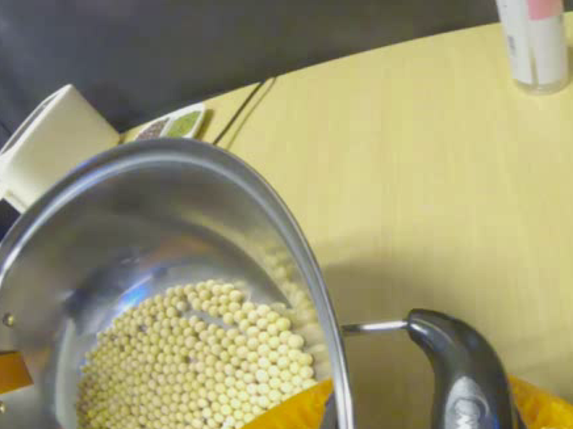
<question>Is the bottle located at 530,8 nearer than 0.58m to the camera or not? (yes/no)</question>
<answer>yes</answer>
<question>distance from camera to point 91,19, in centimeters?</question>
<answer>55.5cm</answer>
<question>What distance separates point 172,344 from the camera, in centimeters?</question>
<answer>23.0cm</answer>
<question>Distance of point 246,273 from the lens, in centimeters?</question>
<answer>22.2cm</answer>
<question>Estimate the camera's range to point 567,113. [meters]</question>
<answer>0.312m</answer>
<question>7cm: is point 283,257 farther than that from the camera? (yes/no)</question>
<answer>yes</answer>
